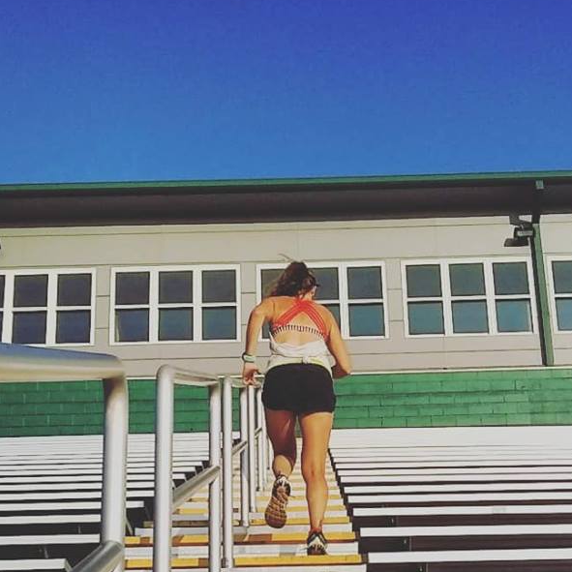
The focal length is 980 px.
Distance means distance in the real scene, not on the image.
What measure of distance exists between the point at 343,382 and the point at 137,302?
3.81 meters

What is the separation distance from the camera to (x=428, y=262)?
15262mm

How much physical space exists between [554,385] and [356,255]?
12.2 feet

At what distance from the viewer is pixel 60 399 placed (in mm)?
12824

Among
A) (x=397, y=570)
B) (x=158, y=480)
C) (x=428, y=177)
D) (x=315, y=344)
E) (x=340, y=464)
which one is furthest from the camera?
(x=428, y=177)

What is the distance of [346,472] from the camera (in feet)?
25.4

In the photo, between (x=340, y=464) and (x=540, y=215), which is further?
(x=540, y=215)

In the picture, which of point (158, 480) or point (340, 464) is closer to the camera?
point (158, 480)

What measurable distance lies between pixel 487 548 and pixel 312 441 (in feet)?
3.39

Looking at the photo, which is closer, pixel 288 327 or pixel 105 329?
pixel 288 327

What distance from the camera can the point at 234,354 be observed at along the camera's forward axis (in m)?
14.7

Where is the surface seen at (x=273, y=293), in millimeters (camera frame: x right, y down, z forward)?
(-72, 44, 5562)

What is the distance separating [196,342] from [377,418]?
341 cm

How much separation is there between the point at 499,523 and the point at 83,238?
11.0 m

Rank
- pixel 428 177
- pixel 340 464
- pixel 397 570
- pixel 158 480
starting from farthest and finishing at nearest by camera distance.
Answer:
pixel 428 177
pixel 340 464
pixel 397 570
pixel 158 480

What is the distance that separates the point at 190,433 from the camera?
1231cm

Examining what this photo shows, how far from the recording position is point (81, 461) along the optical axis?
904cm

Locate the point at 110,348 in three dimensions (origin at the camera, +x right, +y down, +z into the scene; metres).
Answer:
(-2.64, 0.95, 14.64)

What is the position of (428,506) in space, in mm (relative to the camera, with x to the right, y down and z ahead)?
(802, 1246, 5551)

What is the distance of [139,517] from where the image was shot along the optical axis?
236 inches

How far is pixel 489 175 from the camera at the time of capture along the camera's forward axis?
14733 millimetres

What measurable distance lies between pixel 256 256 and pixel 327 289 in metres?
1.20

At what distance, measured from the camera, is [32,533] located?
5.31m
